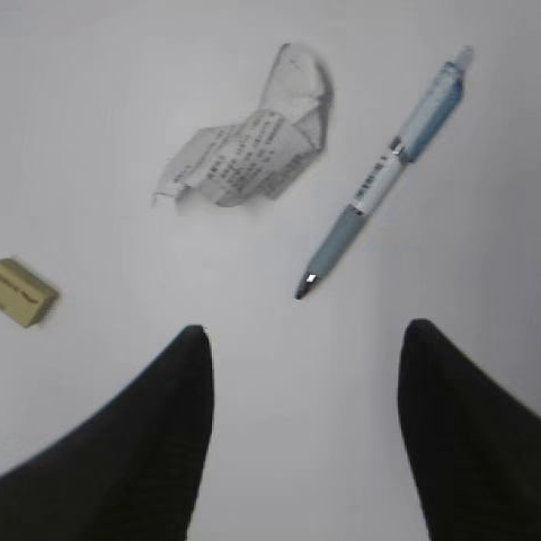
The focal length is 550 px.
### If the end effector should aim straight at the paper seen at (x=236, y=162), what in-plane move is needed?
2.8 cm left and 1.0 cm up

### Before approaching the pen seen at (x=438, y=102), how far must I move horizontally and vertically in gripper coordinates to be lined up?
6.4 cm right and 2.9 cm up

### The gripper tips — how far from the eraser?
approximately 21.5 cm

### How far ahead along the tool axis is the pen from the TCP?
approximately 16.0 cm

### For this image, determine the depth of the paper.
approximately 23.5 cm

